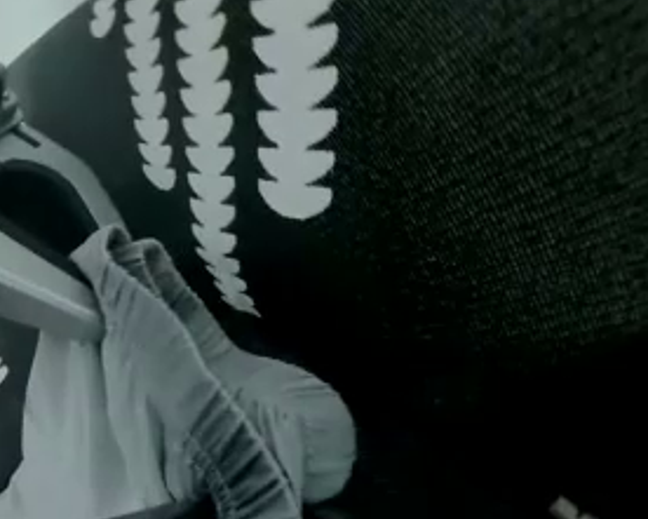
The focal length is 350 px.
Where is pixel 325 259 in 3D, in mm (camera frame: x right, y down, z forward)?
(1, 0, 193)

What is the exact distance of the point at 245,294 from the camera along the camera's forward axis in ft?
0.836

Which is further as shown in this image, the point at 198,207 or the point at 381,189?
the point at 198,207

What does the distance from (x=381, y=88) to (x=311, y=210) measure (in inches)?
2.68

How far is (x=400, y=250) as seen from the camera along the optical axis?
0.164 metres

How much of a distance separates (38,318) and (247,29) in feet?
0.550

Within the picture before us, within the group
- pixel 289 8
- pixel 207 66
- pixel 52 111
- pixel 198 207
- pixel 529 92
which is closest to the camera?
pixel 529 92

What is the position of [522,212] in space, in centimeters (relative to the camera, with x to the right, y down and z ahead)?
(7.3, -1.9, 12.9)

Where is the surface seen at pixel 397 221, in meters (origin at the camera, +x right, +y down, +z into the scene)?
(0.033, -0.017, 0.160)

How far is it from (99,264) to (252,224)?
0.336 feet

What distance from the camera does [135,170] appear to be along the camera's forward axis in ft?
0.906

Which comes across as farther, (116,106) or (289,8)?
(116,106)

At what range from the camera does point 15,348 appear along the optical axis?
0.960 feet

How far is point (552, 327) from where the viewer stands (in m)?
0.133

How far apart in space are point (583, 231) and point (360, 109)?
9.8 cm

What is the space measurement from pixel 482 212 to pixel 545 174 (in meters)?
0.027

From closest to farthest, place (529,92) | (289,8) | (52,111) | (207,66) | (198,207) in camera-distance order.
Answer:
(529,92), (289,8), (207,66), (198,207), (52,111)

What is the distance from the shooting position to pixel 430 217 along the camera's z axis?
0.495 ft

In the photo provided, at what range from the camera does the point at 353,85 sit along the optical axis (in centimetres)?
15.0

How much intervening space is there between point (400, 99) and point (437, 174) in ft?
0.108

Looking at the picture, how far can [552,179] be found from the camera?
0.120m

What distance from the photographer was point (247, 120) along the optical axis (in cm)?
18.8

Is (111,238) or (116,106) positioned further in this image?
(116,106)
